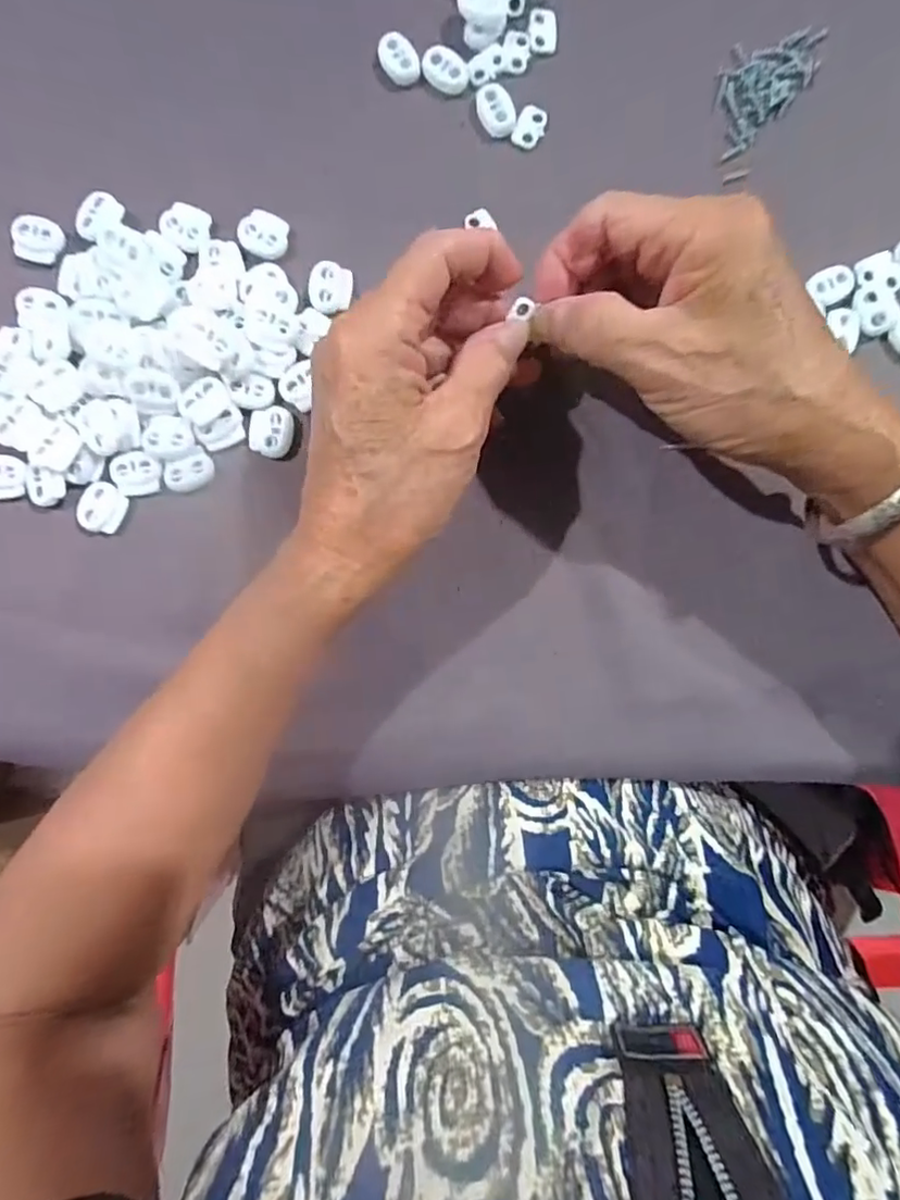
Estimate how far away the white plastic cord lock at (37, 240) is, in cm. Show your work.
Opposite edges: (10, 240), (66, 240)
True span ≈ 2.5 cm
Apparent span = 66 - 10 = 56 px
Focal length ≈ 610 px
Distance from the camera = focal length * true span / apparent span = 610 * 2.5 / 56 = 27.2 cm
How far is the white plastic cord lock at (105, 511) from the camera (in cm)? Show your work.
Opposite edges: (103, 481), (103, 535)
True span ≈ 2.4 cm
Apparent span = 535 - 481 = 54 px
Distance from the camera = focal length * true span / apparent span = 610 * 2.4 / 54 = 27.1 cm
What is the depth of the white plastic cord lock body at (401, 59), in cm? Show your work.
Opposite edges: (398, 32), (398, 87)
True span ≈ 2.5 cm
Apparent span = 87 - 32 = 55 px
Distance from the camera = focal length * true span / apparent span = 610 * 2.5 / 55 = 27.7 cm
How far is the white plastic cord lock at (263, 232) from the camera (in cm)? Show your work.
Opposite edges: (236, 233), (289, 233)
True span ≈ 2.4 cm
Apparent span = 289 - 236 = 53 px
Distance from the camera = focal length * true span / apparent span = 610 * 2.4 / 53 = 27.6 cm
